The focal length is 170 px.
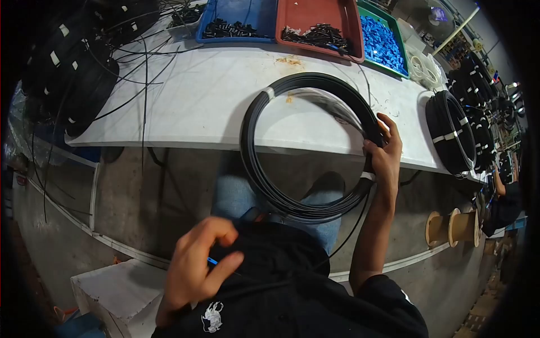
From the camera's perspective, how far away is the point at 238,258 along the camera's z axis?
0.190 meters

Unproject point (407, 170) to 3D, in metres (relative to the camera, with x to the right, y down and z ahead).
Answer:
(1.173, 0.001, 1.120)

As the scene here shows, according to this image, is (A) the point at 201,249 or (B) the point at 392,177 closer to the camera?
(A) the point at 201,249

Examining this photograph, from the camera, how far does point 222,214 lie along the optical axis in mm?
446

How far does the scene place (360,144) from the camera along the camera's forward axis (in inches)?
13.45

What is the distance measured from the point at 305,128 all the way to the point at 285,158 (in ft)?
2.421

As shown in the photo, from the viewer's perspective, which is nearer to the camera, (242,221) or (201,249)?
(201,249)

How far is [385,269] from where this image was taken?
87.5 cm

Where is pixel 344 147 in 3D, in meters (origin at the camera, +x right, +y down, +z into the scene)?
(0.159, -0.050, 0.338)

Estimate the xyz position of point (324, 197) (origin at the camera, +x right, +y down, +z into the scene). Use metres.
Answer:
(0.182, 0.087, 0.539)

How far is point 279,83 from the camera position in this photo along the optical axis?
29.4 centimetres

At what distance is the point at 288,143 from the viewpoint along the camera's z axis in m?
0.334

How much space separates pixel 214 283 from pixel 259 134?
26.7cm

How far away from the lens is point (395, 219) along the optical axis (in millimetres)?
1038

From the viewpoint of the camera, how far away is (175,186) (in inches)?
37.41

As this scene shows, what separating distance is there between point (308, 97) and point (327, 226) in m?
0.341

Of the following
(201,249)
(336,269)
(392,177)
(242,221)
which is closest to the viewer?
(201,249)

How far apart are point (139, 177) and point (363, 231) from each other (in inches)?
51.14

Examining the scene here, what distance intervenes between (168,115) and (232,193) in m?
0.262

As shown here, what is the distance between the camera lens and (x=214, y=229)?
186mm

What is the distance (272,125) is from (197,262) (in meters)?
0.275

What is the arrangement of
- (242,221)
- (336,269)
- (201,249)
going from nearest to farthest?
1. (201,249)
2. (242,221)
3. (336,269)
